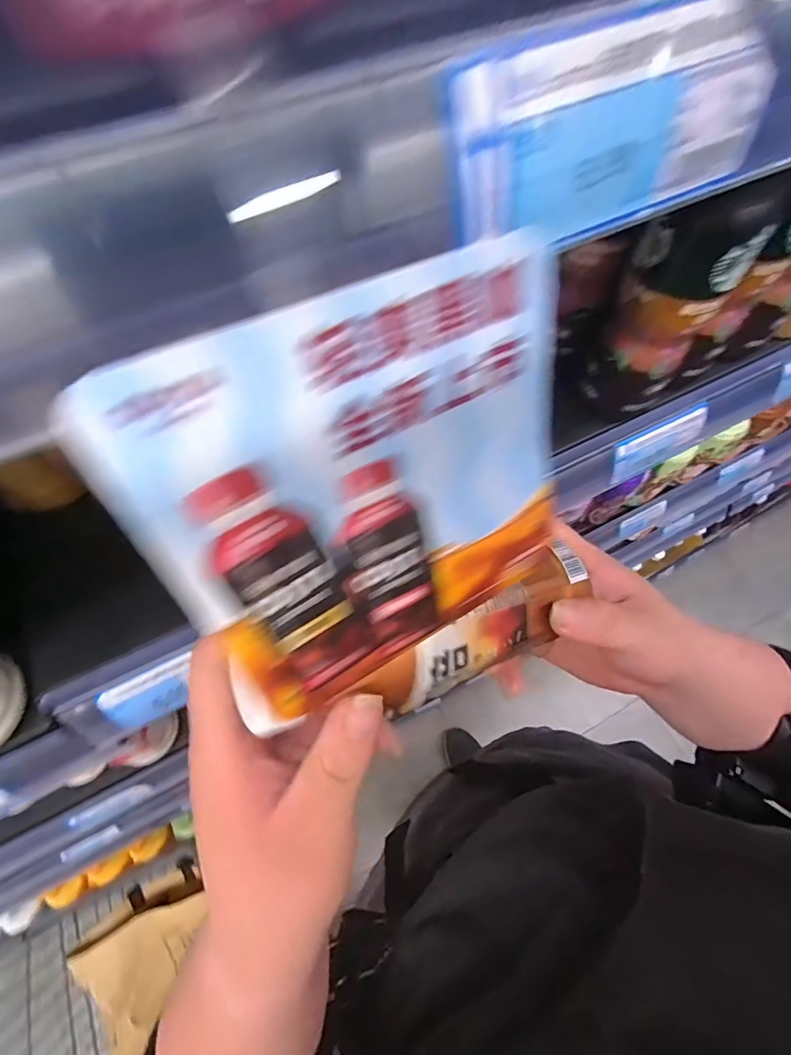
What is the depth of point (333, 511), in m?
0.090
